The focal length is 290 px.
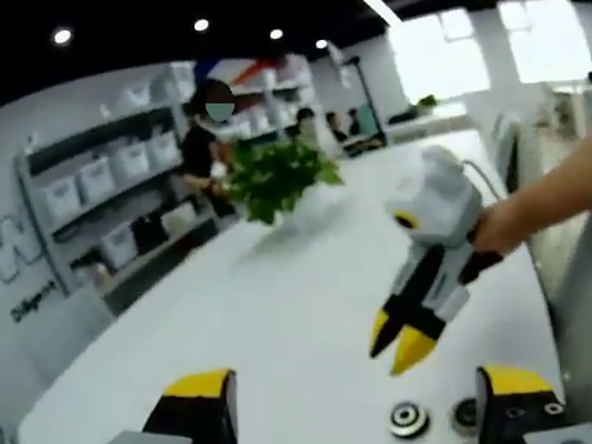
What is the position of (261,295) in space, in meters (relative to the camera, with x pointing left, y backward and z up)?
(0.080, -0.640, -0.163)

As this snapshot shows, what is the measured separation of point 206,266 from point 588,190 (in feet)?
3.40

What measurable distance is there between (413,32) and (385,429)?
544.0cm

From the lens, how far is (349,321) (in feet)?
1.44

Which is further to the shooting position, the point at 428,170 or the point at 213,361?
the point at 213,361

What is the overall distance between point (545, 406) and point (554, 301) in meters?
0.34

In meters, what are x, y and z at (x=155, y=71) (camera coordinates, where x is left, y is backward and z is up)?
(1.640, -2.701, 1.662)

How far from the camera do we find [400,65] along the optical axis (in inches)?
170.82

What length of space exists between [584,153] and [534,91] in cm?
507.6

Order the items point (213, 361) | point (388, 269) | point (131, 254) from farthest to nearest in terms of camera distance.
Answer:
1. point (131, 254)
2. point (388, 269)
3. point (213, 361)

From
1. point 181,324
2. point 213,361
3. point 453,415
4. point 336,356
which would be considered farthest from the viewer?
point 181,324

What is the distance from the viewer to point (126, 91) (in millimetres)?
1977

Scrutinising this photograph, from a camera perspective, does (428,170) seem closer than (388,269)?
Yes

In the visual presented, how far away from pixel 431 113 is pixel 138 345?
3.91 m

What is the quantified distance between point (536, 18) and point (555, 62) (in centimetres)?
82.5

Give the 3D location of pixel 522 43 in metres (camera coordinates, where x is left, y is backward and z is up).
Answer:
(-3.429, -3.006, 3.016)

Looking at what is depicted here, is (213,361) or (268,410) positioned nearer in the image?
(268,410)

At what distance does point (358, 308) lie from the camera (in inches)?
18.11

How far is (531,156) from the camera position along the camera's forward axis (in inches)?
28.59

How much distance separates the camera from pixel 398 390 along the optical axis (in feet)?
0.92

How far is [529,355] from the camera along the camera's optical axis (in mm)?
226

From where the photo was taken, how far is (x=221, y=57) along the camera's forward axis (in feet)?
11.41

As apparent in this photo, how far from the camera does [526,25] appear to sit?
9.206 ft
